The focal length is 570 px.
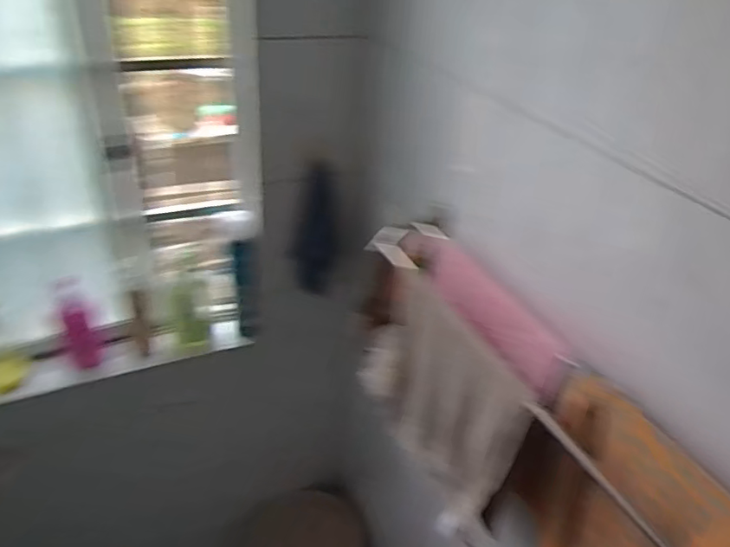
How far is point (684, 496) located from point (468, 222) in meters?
0.821

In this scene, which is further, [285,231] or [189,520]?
[189,520]

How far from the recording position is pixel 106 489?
1.610 metres

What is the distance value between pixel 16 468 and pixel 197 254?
698 mm

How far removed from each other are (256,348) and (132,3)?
867 mm

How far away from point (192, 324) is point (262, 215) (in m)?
0.392

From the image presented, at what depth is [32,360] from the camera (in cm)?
145.0

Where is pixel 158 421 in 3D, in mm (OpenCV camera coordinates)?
(-572, 411, 1578)

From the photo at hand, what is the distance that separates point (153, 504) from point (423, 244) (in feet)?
4.062

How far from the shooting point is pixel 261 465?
1.793 meters

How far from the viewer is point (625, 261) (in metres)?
1.278

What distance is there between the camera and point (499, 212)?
1.336 meters

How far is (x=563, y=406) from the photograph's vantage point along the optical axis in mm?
770

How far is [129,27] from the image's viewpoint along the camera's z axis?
1149mm

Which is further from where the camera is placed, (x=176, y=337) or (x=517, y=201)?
(x=176, y=337)

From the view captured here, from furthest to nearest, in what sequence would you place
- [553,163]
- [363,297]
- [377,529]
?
[377,529] > [363,297] > [553,163]

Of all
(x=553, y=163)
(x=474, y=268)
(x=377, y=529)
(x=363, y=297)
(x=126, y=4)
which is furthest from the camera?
(x=377, y=529)

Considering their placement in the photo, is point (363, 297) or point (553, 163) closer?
point (553, 163)

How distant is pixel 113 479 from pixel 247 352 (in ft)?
1.762

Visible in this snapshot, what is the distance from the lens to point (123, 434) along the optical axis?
1.555 m

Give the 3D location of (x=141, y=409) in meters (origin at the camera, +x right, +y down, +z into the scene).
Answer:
(-0.599, 0.366, 1.532)

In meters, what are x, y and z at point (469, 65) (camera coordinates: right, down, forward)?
(0.217, -0.431, 1.167)

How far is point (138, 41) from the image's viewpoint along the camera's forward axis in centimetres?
119.2
